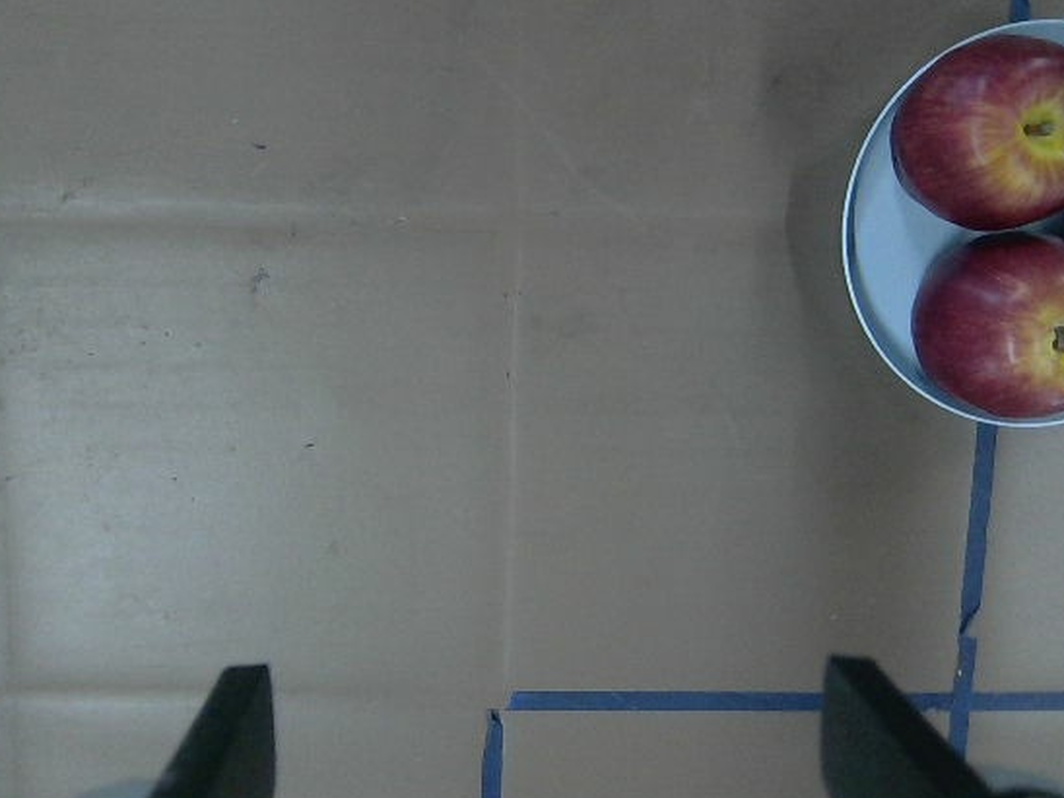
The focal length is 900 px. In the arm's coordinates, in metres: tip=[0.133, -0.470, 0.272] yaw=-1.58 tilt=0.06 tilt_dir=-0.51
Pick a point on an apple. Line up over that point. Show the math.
Apple: pixel (991, 129)
Where the gripper would land: (490, 450)
Gap right in the picture ≈ 0.196 m
Gap up in the picture ≈ 0.133 m
Picture right, in the arm's axes = (cos(yaw), sin(yaw)) = (cos(-1.58), sin(-1.58)) = (-0.009, -1.000)
Picture up, in the arm's axes = (-sin(yaw), cos(yaw)) = (1.000, -0.009)
Move = gap right · picture right + gap up · picture up = 0.196 · (-0.009, -1.000) + 0.133 · (1.000, -0.009) = (0.131, -0.197) m
Target = tip + move = (0.133, -0.470) + (0.131, -0.197) = (0.264, -0.667) m
Length of the move = √(0.131² + (-0.197)²) = 0.237 m
Already lined up (within 0.02 m)? 0.237 ≥ 0.02, so no
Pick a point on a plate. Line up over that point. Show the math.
Plate: pixel (892, 235)
Where the gripper would land: (490, 450)
Gap right in the picture ≈ 0.187 m
Gap up in the picture ≈ 0.097 m
Picture right, in the arm's axes = (cos(yaw), sin(yaw)) = (cos(-1.58), sin(-1.58)) = (-0.009, -1.000)
Picture up, in the arm's axes = (-sin(yaw), cos(yaw)) = (1.000, -0.009)
Move = gap right · picture right + gap up · picture up = 0.187 · (-0.009, -1.000) + 0.097 · (1.000, -0.009) = (0.095, -0.188) m
Target = tip + move = (0.133, -0.470) + (0.095, -0.188) = (0.228, -0.658) m
Length of the move = √(0.095² + (-0.188)²) = 0.211 m
Already lined up (within 0.02 m)? 0.211 ≥ 0.02, so no
